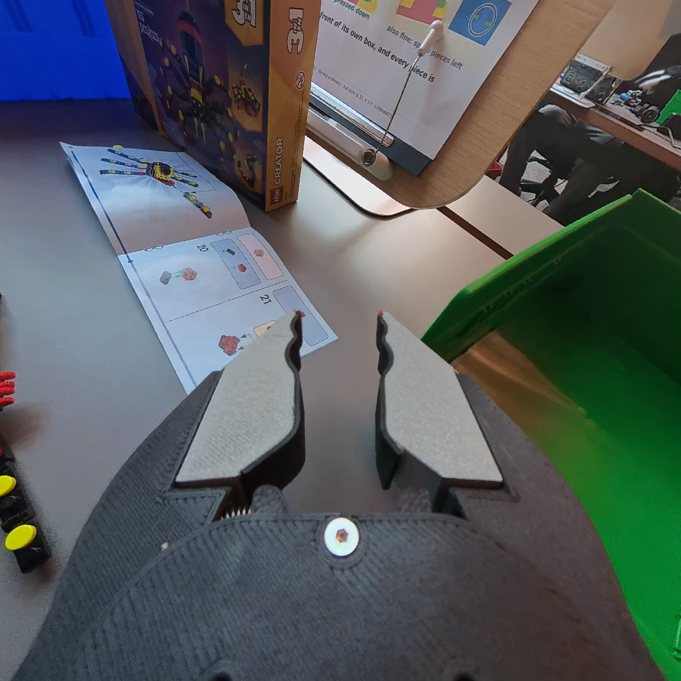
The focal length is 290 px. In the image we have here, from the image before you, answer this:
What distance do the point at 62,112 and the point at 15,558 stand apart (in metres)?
0.379

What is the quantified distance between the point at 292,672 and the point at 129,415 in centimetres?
15.5

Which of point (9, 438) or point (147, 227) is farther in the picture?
point (147, 227)

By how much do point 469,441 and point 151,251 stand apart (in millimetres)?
240

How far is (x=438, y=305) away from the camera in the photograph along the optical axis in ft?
0.841

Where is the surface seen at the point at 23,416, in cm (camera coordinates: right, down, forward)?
(-15.5, 3.7, 14.0)

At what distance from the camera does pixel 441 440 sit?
7.2 centimetres

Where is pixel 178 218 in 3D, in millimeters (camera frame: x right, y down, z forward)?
(-127, -96, 224)

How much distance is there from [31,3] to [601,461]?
1.859 ft

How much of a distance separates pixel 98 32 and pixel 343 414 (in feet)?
1.357

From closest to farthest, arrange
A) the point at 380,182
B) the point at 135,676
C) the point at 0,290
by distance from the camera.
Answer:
the point at 135,676 → the point at 0,290 → the point at 380,182

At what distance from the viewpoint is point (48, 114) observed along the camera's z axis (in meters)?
0.272

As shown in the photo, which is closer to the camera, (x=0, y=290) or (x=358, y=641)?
(x=358, y=641)

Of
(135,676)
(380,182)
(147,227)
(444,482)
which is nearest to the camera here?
(135,676)

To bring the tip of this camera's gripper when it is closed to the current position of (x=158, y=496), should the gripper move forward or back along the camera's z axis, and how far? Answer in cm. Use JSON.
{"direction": "back", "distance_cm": 9.4}

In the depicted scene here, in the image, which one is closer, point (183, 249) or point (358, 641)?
point (358, 641)

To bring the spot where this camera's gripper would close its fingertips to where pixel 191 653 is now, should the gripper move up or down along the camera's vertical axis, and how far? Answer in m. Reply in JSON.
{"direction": "down", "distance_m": 0.056}

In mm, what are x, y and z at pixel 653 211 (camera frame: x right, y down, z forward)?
(261, -107, 238)

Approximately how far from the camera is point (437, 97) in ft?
0.690

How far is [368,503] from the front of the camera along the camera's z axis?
0.155 meters

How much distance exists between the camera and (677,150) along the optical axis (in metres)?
0.979

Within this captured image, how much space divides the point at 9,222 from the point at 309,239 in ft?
0.692

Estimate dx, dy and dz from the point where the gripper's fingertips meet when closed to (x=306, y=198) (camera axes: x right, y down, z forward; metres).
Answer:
(-0.035, -0.135, 0.147)

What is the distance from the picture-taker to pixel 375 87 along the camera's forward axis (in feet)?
0.745

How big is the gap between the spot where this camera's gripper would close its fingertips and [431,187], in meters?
0.150

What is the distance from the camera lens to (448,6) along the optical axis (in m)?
0.197

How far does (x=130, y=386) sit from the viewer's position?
159 mm
